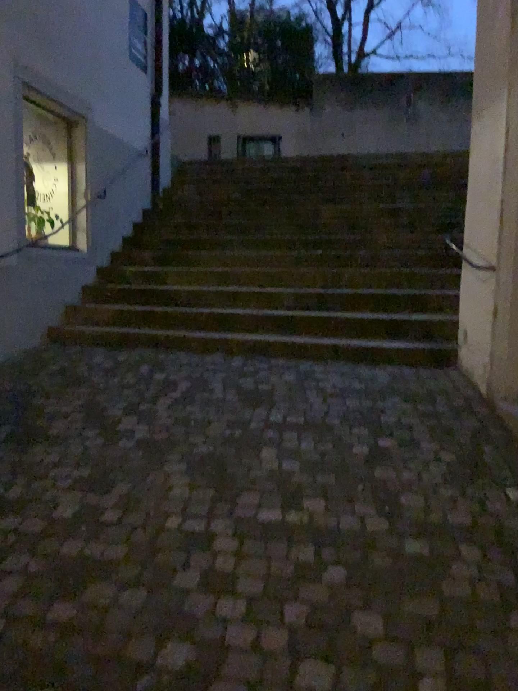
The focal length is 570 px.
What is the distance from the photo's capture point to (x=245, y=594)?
1.83 m

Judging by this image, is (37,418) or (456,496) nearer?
(456,496)

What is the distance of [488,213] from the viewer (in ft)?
12.0

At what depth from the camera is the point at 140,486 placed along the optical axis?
98.7 inches

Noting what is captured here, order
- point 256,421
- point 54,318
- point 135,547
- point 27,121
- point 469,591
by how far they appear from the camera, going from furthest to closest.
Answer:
1. point 54,318
2. point 27,121
3. point 256,421
4. point 135,547
5. point 469,591

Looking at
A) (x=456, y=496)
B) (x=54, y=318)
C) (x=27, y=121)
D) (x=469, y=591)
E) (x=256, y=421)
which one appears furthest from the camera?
(x=54, y=318)

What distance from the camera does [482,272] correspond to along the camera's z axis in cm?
371

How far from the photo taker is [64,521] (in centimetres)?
225

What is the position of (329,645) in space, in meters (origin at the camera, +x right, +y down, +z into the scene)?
(0.20, 0.87, 1.62)

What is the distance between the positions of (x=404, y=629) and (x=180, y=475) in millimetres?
1232

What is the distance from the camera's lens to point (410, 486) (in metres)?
2.49

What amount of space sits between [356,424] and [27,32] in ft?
12.6

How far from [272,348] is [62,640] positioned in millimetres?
3078

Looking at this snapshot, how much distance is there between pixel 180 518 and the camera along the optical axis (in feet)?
7.42

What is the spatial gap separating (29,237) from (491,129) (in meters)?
3.43

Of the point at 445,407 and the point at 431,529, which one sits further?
the point at 445,407

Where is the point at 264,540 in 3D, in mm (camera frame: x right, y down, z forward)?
(24, 750, 2115)

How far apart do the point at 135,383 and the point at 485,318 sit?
7.71ft

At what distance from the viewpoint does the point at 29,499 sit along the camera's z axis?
7.89 feet

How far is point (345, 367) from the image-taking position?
4.20 metres

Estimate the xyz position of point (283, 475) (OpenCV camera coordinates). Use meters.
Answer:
(0.12, 0.62, 2.58)

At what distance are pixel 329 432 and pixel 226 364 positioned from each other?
1.40 m

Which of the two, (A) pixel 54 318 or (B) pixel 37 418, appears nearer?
(B) pixel 37 418
